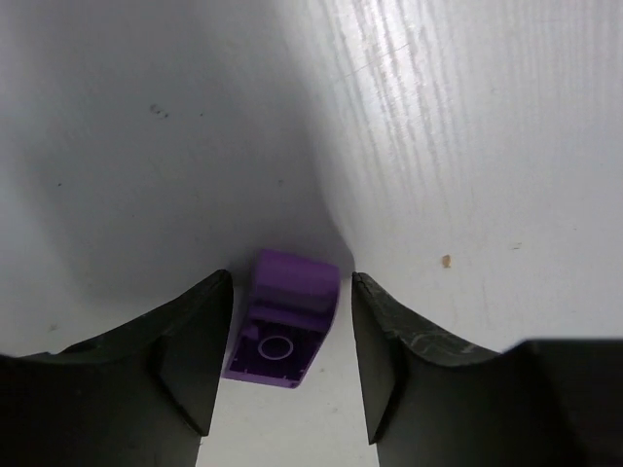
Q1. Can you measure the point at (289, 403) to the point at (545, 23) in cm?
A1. 19.0 centimetres

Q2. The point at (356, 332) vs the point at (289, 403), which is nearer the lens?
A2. The point at (356, 332)

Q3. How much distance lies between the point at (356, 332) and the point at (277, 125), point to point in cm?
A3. 7.1 centimetres

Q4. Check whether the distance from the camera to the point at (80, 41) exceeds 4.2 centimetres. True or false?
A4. True

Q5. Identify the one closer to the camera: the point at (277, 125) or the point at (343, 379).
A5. The point at (277, 125)

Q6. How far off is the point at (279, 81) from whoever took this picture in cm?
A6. 11.4 centimetres

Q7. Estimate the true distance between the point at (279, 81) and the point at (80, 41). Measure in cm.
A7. 5.6 centimetres

